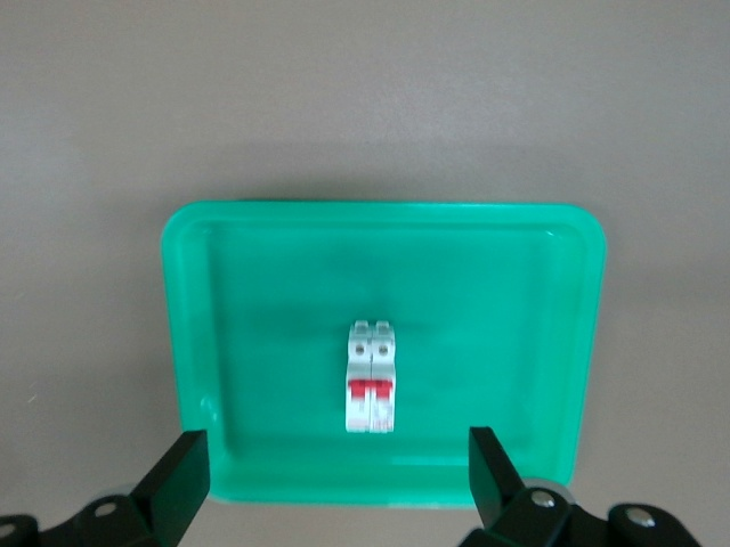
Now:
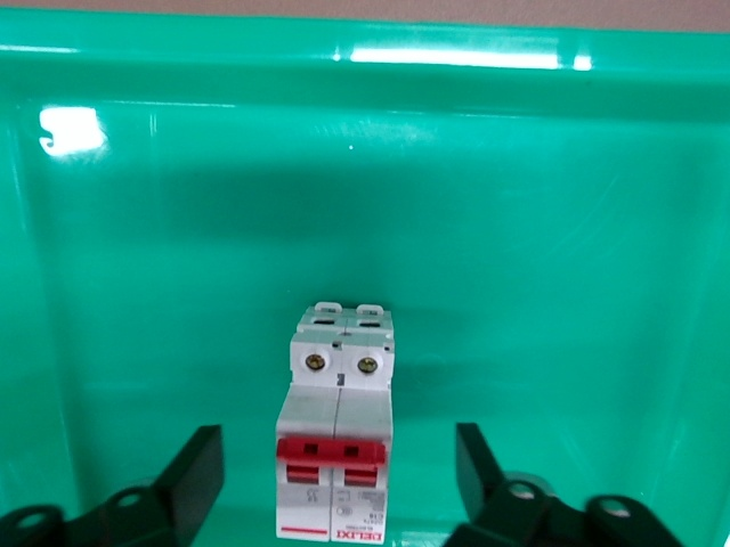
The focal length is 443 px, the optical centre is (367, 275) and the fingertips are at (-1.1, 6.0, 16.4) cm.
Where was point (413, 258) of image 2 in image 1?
[403, 297]
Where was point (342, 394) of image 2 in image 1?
[373, 364]
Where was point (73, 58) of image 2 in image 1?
[239, 217]
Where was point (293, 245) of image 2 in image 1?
[343, 292]
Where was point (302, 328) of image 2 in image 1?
[352, 333]
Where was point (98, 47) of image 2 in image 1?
[251, 213]
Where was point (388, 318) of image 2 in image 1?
[391, 329]
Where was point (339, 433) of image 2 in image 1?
[373, 379]
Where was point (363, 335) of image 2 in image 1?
[380, 338]
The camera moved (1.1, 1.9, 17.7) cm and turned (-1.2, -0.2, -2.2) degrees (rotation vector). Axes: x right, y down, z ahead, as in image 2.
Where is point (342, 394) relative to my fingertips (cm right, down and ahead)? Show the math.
Same point in image 1: (373, 364)
Lens distortion: small
With the camera's turn undone = (373, 364) rotated by (1.2, 0.2, 2.2) degrees = (371, 355)
Disparity in y = 355 - 394 = -39 px
Pixels from centre = 355 - 275 = 80 px
Depth = (focal length * move down - pixels from centre * move ahead) / disparity = (443 * 1.9 - 80 * 17.7) / (-39) = (841.7 - 1416) / (-39) = -574.3 / (-39) = 14.7 cm
Right of the camera = (x - centre x) * depth / focal length = (342 - 367) * 14.7 / 443 = -0.8 cm
Down from the camera = (y - centre y) * depth / focal length = (394 - 275) * 14.7 / 443 = 3.9 cm
Offset = (right, down, depth) - fingertips = (-0.8, 3.9, 14.7) - (-1.1, 6.0, 16.4) = (0.3, -2.1, -1.7) cm
Would closing now pinch that exact spot? no
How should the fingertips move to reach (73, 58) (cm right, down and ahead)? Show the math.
Same point in image 1: (239, 217)
Lens distortion: small
With the camera's turn undone = (239, 217) rotated by (1.2, 0.2, 2.2) degrees = (243, 203)
Disparity in x = 243 - 73 = 170 px
Pixels from centre = 243 - 367 = -124 px
Depth = (focal length * move right - pixels from centre * move ahead) / disparity = (443 * 1.1 - (-124) * 17.7) / 170 = (487.3 - (-2194.8)) / 170 = 2682.1 / 170 = 15.8 cm
Right of the camera = (x - centre x) * depth / focal length = (73 - 367) * 15.8 / 443 = -10.5 cm
Down from the camera = (y - centre y) * depth / focal length = (58 - 275) * 15.8 / 443 = -7.7 cm
Offset = (right, down, depth) - fingertips = (-10.5, -7.7, 15.8) - (-1.1, 6.0, 16.4) = (-9.4, -13.7, -0.6) cm
Would closing now pinch that exact spot? no
